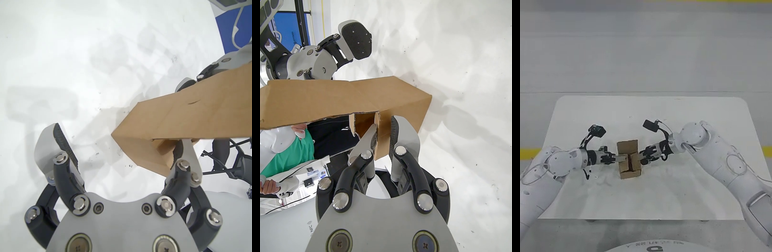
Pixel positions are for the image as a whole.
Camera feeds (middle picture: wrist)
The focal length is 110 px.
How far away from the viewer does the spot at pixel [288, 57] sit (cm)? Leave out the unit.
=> 16.8
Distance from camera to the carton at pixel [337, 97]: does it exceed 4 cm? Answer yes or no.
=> yes
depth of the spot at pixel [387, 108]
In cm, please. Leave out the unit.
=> 11.0
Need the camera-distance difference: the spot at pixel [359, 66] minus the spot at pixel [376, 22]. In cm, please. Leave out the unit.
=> 10.6
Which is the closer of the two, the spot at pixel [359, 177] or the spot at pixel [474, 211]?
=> spot at pixel [359, 177]
